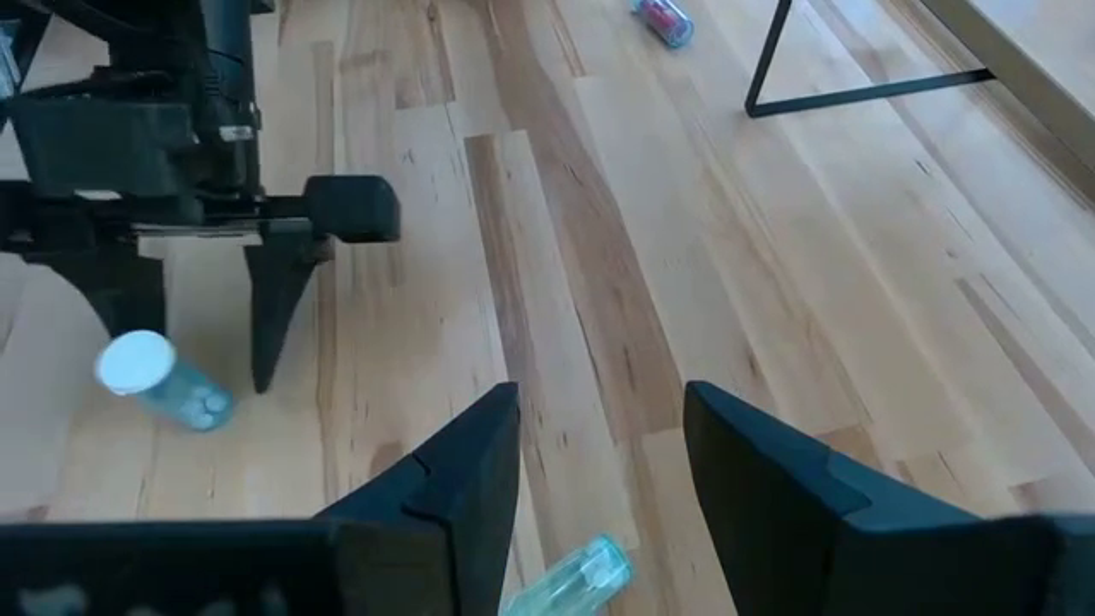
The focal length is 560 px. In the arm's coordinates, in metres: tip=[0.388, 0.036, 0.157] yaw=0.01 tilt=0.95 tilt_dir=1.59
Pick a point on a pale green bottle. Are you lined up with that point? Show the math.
Pale green bottle: at (565, 584)
Going straight down, the gripper lands at: (591, 548)
Gap right in the picture ≈ -0.011 m
Gap up in the picture ≈ -0.014 m
Picture right, in the arm's axes = (cos(yaw), sin(yaw)) = (cos(0.01), sin(0.01)) = (1.000, 0.010)
Picture up, in the arm's axes = (-sin(yaw), cos(yaw)) = (-0.010, 1.000)
Move = gap right · picture right + gap up · picture up = -0.011 · (1.000, 0.010) + (-0.014) · (-0.010, 1.000) = (-0.011, -0.014) m
Target = tip + move = (0.388, 0.036) + (-0.011, -0.014) = (0.377, 0.022) m
Distance to move = √((-0.011)² + (-0.014)²) = 0.018 m
Lined up (within 0.02 m)? 0.018 < 0.02, so yes
